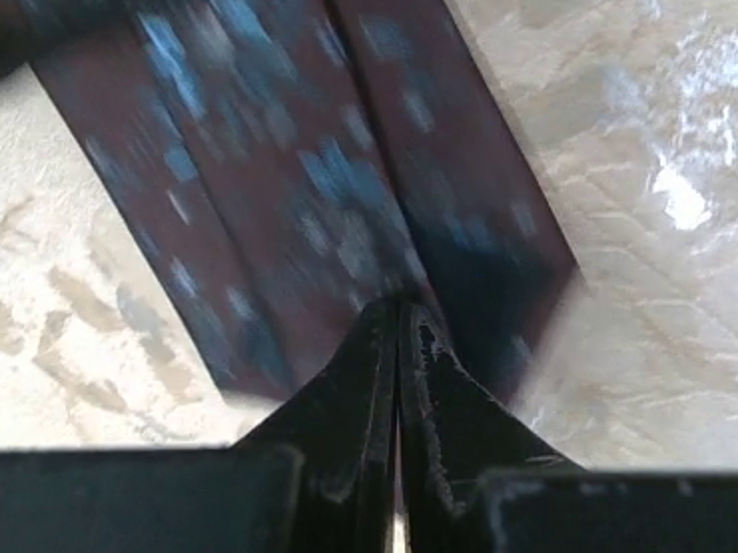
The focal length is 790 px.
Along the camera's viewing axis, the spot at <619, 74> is 4.8 inches out.
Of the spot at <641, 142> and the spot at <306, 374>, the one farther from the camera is the spot at <306, 374>.
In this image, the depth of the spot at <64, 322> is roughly 7.0 inches.
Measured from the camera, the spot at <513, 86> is 5.0 inches away.
